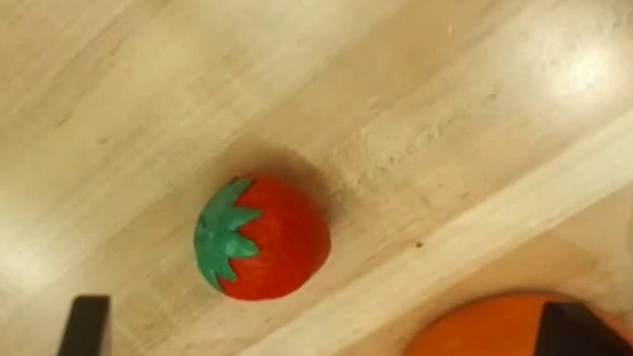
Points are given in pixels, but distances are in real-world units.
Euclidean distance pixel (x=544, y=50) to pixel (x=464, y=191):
0.056 m.
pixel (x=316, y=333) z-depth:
0.325 m.
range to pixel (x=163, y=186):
0.287 m.
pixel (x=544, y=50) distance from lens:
0.275 m.
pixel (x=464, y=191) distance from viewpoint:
0.298 m.
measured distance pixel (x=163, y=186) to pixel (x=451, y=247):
0.113 m.
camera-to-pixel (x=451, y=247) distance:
0.309 m.
